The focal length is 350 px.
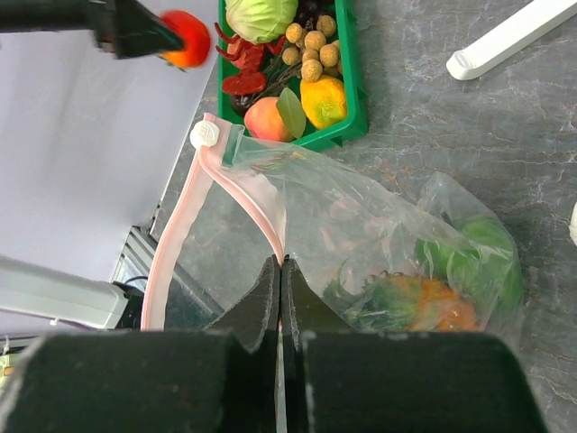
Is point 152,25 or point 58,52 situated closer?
point 152,25

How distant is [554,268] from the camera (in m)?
0.320

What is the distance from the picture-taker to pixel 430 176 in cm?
40.6

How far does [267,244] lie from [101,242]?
466mm

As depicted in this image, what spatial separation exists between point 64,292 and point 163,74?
49.3 cm

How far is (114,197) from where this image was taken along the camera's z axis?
2.558ft

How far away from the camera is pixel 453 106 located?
40.3 cm

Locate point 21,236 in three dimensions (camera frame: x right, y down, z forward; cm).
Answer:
(-52.2, 3.8, 68.5)

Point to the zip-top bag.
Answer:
(378,234)

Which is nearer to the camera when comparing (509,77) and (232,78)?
(509,77)

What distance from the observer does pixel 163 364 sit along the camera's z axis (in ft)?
0.106

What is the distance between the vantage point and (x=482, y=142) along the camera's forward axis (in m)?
0.376

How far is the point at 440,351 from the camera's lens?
0.108ft

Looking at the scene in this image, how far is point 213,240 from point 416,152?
37.9 cm

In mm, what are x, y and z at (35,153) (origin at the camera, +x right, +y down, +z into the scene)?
(-465, -117, 646)

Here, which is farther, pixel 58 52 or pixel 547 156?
pixel 58 52

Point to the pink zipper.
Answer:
[176,244]

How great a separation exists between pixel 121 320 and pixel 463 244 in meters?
0.465

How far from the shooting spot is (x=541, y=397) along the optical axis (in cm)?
31.1
